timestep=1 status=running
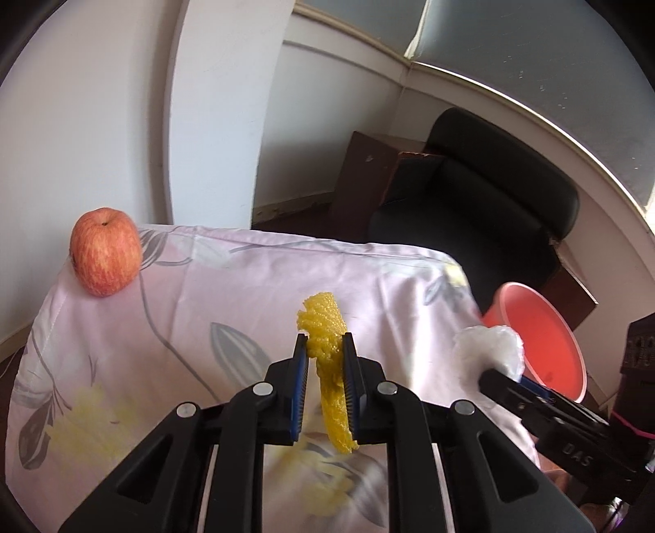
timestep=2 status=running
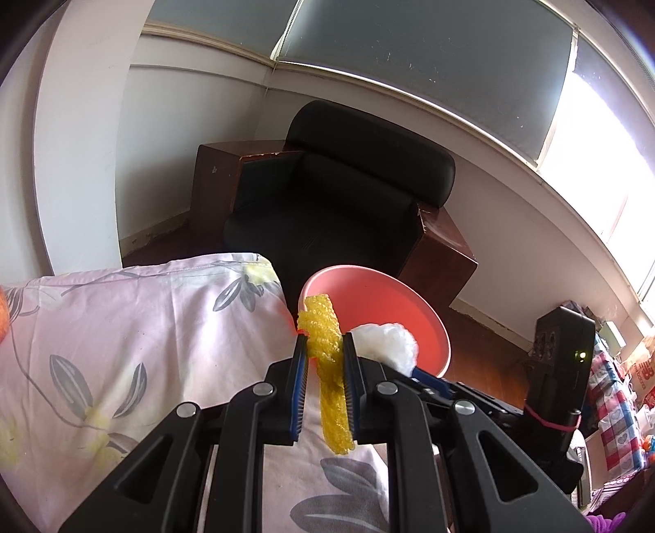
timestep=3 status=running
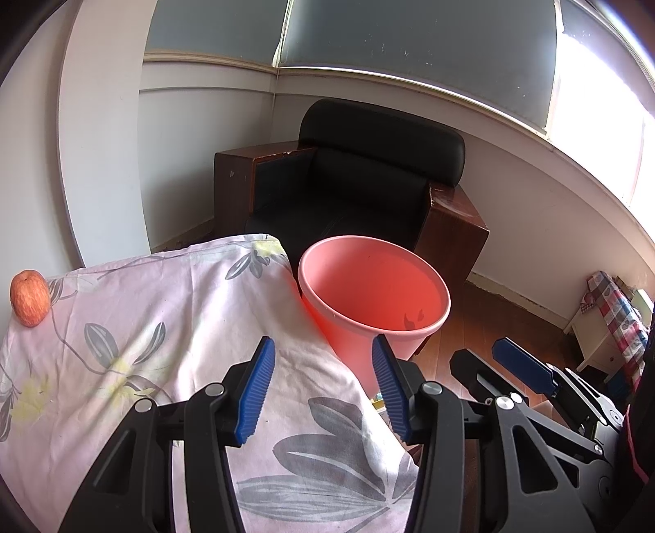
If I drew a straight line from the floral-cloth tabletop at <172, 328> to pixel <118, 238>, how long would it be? 64.5 centimeters
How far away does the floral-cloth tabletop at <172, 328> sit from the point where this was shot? 25.8 centimeters
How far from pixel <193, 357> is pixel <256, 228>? 62.9 centimeters
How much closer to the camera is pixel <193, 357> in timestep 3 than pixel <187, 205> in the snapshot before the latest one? 94.6 centimeters
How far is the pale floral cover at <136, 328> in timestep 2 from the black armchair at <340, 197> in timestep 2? 96.0 centimeters
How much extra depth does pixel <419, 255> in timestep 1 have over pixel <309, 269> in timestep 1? 6.3 centimeters
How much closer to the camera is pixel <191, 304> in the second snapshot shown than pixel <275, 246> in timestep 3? 13.5 centimeters
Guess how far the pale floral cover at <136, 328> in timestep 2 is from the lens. 21.7 centimeters
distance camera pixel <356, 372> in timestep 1 8.8 centimeters
